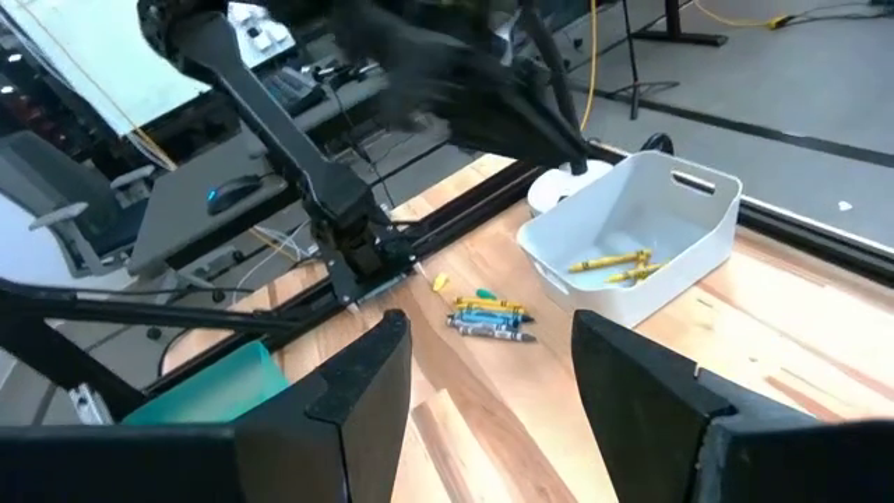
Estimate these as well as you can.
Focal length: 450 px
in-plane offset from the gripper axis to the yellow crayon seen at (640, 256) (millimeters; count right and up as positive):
192, -124
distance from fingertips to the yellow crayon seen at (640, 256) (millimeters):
433
